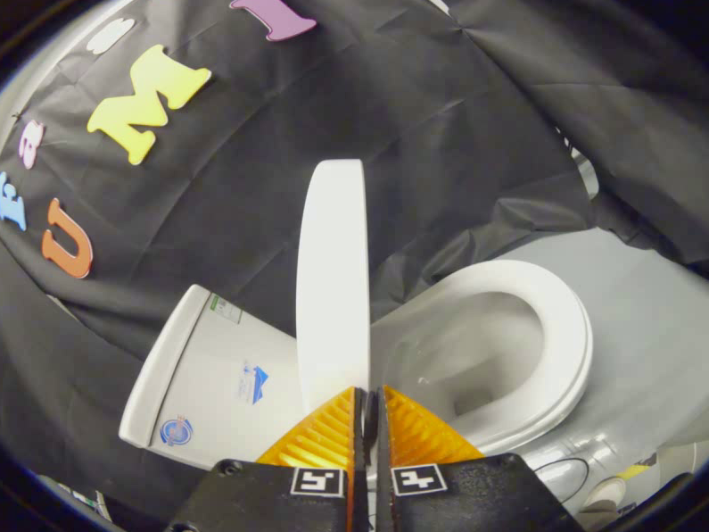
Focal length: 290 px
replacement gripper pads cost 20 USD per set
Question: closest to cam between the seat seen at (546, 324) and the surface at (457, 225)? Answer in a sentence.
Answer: Pretty sure it's the seat seen at (546, 324).

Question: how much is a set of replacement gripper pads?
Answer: 20 USD

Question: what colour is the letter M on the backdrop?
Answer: The letter M is yellow.

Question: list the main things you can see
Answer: toilet, black fabric, colourful letters, stickers, gripper fingers

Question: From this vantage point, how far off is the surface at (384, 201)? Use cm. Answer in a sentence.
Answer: It's about 103.7 centimeters away.

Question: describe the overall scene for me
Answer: A gripper with orange fingers is positioned in front of a white toilet that stands on a grey floor. Black fabric hangs behind it, with colourful letters attached on the left side.

